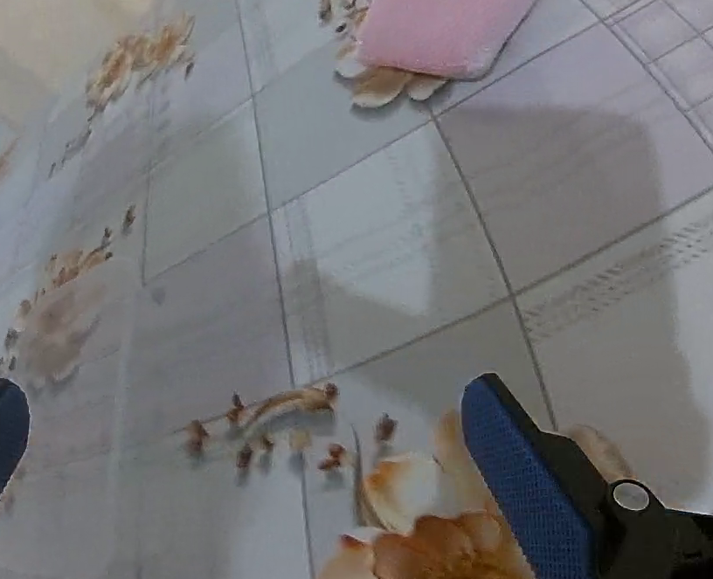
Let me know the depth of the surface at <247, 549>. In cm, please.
16.9 cm

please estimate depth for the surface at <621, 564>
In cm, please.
5.7 cm

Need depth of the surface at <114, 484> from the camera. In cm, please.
21.4 cm

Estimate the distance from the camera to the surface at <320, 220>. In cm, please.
21.4 cm

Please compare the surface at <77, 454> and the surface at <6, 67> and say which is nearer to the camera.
The surface at <77, 454>

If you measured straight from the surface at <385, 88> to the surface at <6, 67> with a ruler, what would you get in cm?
110.4 cm

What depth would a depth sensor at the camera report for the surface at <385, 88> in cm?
22.3 cm

